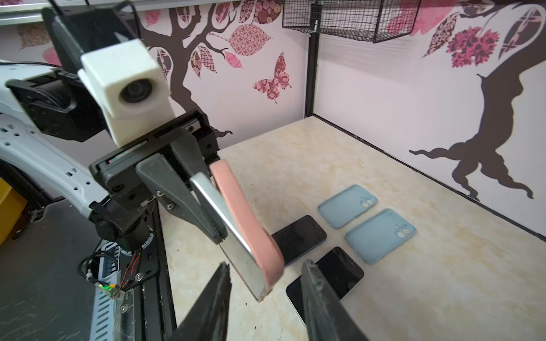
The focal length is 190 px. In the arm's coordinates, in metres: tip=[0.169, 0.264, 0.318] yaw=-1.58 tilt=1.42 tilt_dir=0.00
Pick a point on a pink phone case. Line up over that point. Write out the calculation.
Pink phone case: pixel (264, 249)
Going straight down, the gripper lands at: (263, 270)
Offset right in the picture ≈ 0.001 m
Offset up in the picture ≈ 0.002 m
Picture right, in the arm's axes = (cos(yaw), sin(yaw)) = (cos(-1.58), sin(-1.58)) = (-0.009, -1.000)
Picture up, in the arm's axes = (-sin(yaw), cos(yaw)) = (1.000, -0.009)
Move = offset right * picture right + offset up * picture up = 0.001 * (-0.009, -1.000) + 0.002 * (1.000, -0.009) = (0.002, -0.001) m
New position = tip + move = (0.169, 0.264) + (0.002, -0.001) = (0.171, 0.263) m
Length of the move = sqrt(0.002^2 + (-0.001)^2) = 0.002 m
Lined up before the move (within 0.02 m)? 0.002 < 0.02, so yes
